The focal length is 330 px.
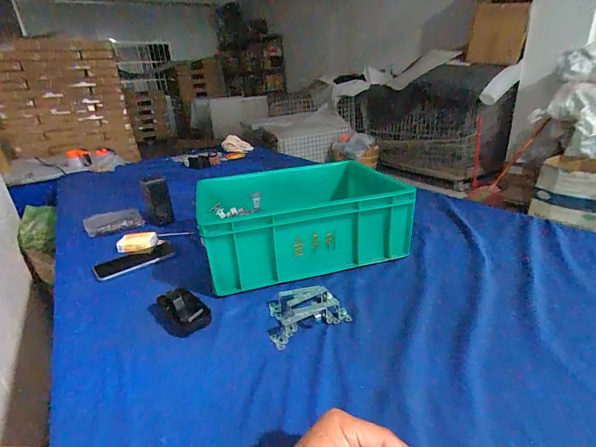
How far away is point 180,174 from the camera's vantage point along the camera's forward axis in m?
1.54

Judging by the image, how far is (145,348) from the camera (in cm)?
50.5

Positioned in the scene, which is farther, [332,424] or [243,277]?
[243,277]

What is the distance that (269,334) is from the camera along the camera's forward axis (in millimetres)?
499

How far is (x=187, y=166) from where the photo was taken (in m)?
1.62

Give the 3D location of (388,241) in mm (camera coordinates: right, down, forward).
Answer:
(178, 36, 655)

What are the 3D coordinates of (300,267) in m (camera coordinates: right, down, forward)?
(0.005, 0.083, 0.624)

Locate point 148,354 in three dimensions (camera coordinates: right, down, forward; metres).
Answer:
(-0.226, 0.198, 0.501)

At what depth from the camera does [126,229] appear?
0.90 metres

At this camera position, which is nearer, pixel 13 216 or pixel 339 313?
pixel 339 313

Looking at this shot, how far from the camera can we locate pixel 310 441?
10.59 inches

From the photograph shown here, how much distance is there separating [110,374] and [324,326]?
0.32 metres

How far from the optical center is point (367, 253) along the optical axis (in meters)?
0.66

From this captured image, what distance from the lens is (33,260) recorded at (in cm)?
131.3

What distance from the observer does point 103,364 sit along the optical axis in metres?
0.48

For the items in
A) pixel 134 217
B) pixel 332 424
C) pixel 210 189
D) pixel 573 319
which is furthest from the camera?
pixel 134 217

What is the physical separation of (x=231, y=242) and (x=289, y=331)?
6.98 inches

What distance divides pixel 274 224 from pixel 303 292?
0.409 ft

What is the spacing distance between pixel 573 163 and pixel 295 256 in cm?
232.5

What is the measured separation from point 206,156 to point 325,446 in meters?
1.58

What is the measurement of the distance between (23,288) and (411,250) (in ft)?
4.72

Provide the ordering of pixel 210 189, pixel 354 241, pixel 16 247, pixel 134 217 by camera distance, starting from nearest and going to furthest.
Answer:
1. pixel 354 241
2. pixel 210 189
3. pixel 134 217
4. pixel 16 247
